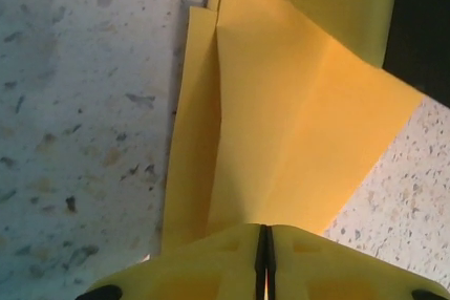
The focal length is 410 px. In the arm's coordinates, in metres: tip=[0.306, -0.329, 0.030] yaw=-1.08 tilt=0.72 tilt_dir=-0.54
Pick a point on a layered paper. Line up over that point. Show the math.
Layered paper: pixel (282, 105)
Where the gripper would land: (227, 218)
Error right in the picture ≈ 0.017 m
Error up in the picture ≈ 0.028 m
Picture right, in the arm's axes = (cos(yaw), sin(yaw)) = (cos(-1.08), sin(-1.08)) = (0.471, -0.882)
Picture up, in the arm's axes = (-sin(yaw), cos(yaw)) = (0.882, 0.471)
Move = error right × picture right + error up × picture up = 0.017 × (0.471, -0.882) + 0.028 × (0.882, 0.471) = (0.033, -0.002) m
Target = tip + move = (0.306, -0.329) + (0.033, -0.002) = (0.339, -0.331) m
Length of the move = √(0.033² + (-0.002)²) = 0.033 m
Lined up before moving (within 0.02 m)? 0.033 ≥ 0.02, so no
